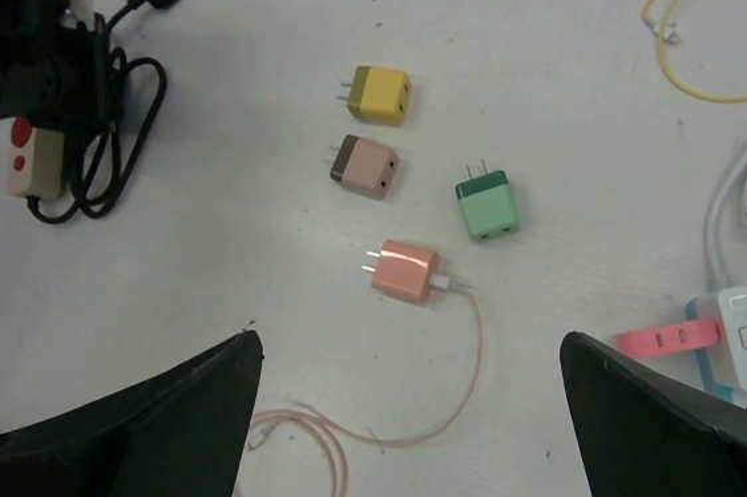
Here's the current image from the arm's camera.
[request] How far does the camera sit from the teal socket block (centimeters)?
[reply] 40.1
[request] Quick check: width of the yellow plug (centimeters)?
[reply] 5.0
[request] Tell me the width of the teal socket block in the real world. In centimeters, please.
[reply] 4.0
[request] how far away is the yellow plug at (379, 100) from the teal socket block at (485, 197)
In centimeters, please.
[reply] 12.5
